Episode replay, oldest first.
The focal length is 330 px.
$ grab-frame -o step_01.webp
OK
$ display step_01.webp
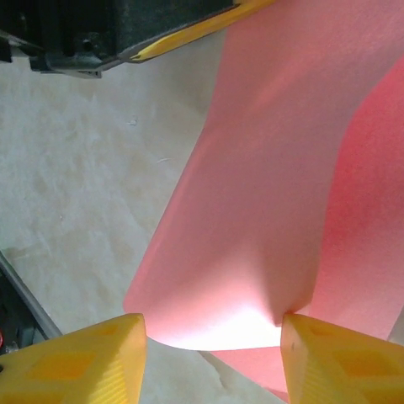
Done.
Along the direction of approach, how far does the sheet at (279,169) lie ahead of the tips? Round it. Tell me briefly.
Looks like 0.05 m.
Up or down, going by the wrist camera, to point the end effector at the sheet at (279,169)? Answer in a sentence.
I'd say up.
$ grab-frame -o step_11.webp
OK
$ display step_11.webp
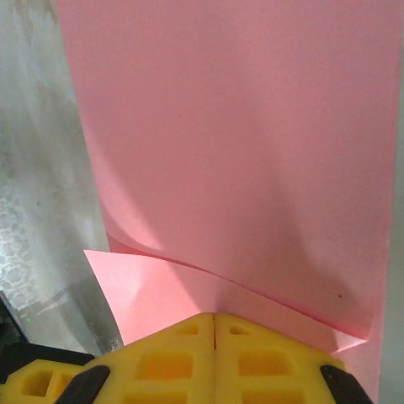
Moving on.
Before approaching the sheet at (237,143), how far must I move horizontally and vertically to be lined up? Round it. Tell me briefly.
Roughly 0.01 m right and 0.05 m up.
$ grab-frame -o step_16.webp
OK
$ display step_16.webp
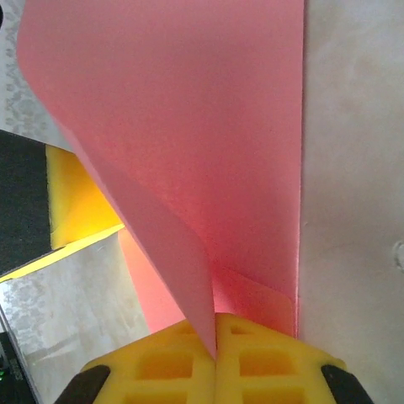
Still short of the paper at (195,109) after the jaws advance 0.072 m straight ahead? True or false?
false
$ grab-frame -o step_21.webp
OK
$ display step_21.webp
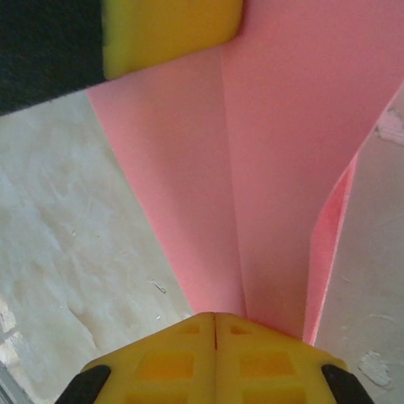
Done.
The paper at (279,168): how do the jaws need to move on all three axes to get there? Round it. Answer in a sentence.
It needs 0.02 m right, 0.04 m up and 0.01 m forward.
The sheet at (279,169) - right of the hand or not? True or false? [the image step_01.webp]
true
